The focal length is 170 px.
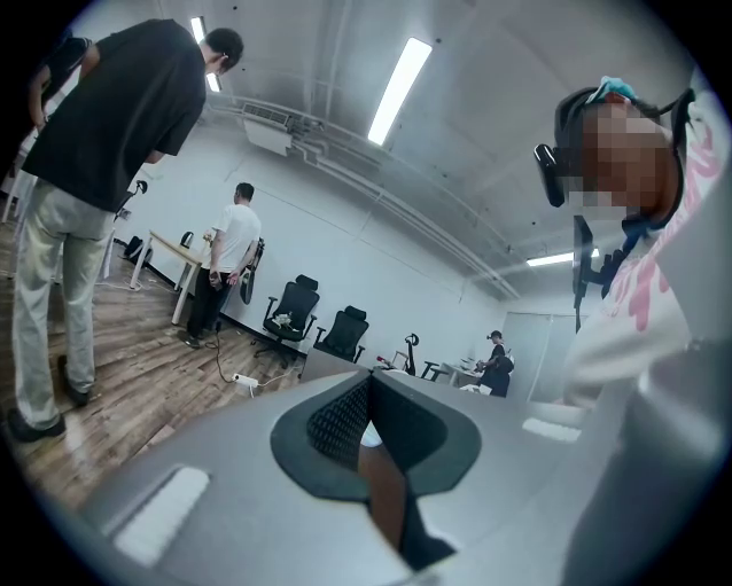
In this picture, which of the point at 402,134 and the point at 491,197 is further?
the point at 491,197

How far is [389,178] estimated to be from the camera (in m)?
2.82

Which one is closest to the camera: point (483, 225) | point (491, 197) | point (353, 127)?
point (353, 127)

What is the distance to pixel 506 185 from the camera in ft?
6.84

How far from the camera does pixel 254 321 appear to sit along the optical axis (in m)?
2.40

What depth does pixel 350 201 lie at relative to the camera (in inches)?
112.15

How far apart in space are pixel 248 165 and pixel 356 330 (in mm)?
3511

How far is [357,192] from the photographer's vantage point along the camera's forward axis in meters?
2.88

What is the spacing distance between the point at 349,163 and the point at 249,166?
6.066ft

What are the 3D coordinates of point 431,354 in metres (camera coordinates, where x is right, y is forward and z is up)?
(1.272, 3.132, -1.208)

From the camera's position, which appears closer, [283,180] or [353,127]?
[353,127]

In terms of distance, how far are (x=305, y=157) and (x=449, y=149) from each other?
7.387ft

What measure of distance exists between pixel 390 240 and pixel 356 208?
0.84 m

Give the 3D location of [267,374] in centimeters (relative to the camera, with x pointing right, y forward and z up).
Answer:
(-105.3, 163.0, -88.0)

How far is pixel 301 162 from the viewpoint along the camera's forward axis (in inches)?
102.94

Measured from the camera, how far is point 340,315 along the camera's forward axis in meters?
2.59

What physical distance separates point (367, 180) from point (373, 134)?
0.74m

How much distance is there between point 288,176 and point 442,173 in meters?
2.74

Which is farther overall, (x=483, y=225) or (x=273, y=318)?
(x=483, y=225)

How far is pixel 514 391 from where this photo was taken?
8.205ft

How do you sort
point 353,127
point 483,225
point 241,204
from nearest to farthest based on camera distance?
point 241,204 → point 353,127 → point 483,225

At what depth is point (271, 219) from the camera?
2.49 metres

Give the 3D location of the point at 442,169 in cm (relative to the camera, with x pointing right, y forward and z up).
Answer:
(131.8, 245.6, 215.0)
